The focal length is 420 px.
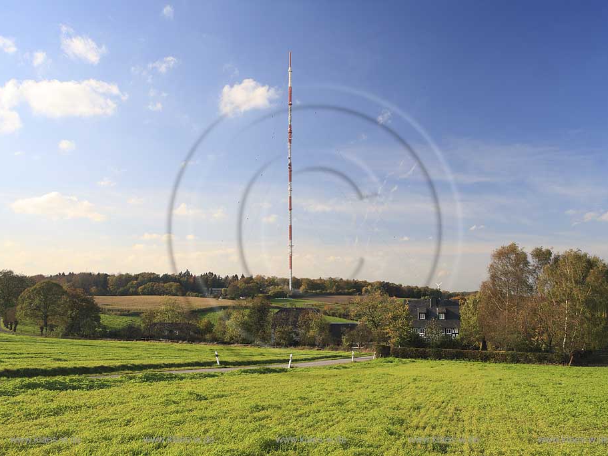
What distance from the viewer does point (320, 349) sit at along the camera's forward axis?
6393 centimetres

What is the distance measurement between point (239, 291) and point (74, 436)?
6384 cm

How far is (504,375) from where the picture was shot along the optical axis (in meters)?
32.9

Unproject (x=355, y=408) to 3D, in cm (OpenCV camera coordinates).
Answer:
(218, 766, 1760)

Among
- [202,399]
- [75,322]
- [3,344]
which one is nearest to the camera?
[202,399]

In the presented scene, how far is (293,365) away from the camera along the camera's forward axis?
1503 inches

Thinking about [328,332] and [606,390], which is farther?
[328,332]

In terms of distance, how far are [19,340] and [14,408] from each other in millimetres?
42390

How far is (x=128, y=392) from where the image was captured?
19.6m

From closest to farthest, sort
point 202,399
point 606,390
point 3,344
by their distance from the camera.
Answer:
point 202,399 < point 606,390 < point 3,344

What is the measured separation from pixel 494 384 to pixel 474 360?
23292 millimetres

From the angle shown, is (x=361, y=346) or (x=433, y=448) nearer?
(x=433, y=448)

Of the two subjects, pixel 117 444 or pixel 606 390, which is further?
pixel 606 390

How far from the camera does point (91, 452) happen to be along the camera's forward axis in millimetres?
11072

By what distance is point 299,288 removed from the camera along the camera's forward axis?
29.8 meters

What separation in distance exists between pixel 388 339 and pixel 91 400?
50.8 metres

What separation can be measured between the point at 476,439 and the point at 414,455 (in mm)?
3228

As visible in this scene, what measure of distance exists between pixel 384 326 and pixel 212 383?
42678mm

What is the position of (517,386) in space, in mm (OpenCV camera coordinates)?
(13451, 10038, 25922)

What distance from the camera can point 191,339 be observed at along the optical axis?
68.7 meters

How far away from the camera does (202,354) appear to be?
1758 inches

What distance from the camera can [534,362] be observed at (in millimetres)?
46279

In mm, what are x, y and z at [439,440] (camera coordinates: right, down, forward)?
(4266, 6716, 13009)
